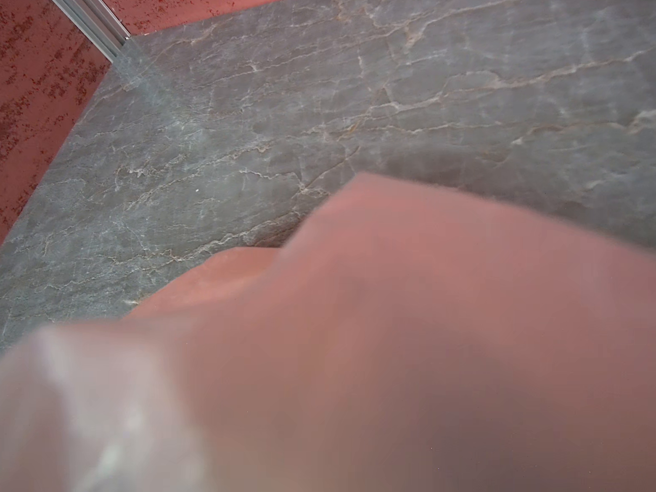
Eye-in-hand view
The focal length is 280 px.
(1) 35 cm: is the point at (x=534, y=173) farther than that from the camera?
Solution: no
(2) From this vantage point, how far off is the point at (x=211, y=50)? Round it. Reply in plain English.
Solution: The range from the camera to the point at (x=211, y=50) is 28 cm.
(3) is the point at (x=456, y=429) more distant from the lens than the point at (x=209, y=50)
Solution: no
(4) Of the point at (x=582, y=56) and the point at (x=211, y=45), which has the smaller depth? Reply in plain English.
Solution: Measured from the camera, the closer of the point at (x=582, y=56) and the point at (x=211, y=45) is the point at (x=582, y=56).
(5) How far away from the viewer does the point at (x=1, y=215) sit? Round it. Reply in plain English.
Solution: The picture puts the point at (x=1, y=215) at a depth of 30 cm.
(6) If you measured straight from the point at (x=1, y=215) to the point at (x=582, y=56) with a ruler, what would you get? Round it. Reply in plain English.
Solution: The distance of the point at (x=1, y=215) from the point at (x=582, y=56) is about 55 cm.
